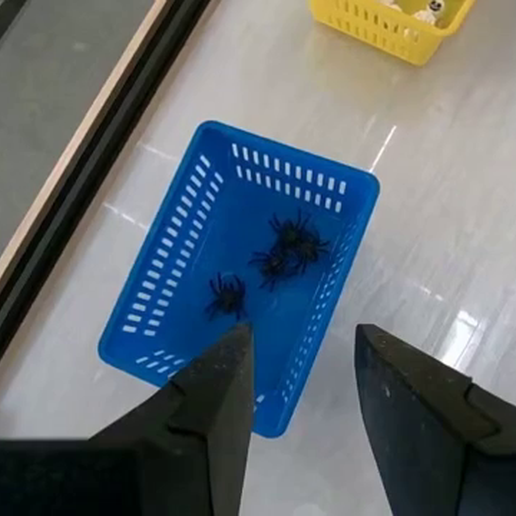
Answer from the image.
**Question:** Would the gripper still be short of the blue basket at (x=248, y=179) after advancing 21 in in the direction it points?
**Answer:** nope

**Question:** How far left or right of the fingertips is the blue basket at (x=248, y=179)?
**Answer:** 0.021 m left

